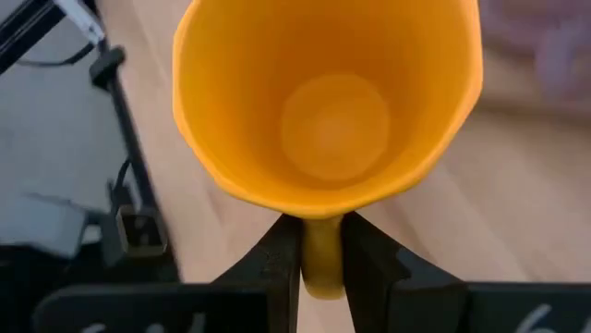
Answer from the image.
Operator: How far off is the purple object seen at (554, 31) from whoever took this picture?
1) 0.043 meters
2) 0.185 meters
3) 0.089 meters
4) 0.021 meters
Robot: 2
